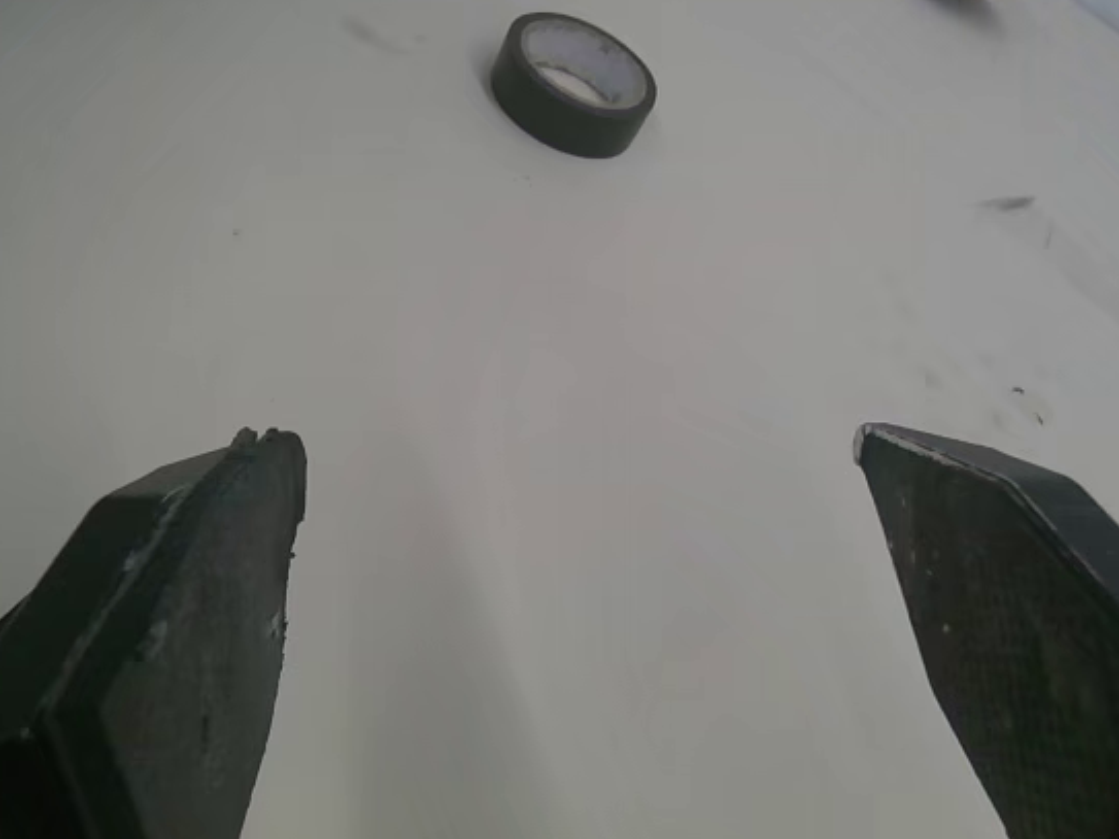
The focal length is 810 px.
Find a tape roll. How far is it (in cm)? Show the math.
Position in the image: (567, 81)
Endpoints: (501, 51), (643, 122)
Span in the image = sqrt((643 - 501)^2 + (122 - 51)^2) = 159 px
Real span: about 4.8 cm
Distance = focal length * real span / span in the image = 810 * 4.8 / 159 = 24.5 cm
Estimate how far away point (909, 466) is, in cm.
8.8
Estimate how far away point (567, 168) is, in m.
0.238
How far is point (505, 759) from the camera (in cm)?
13.5
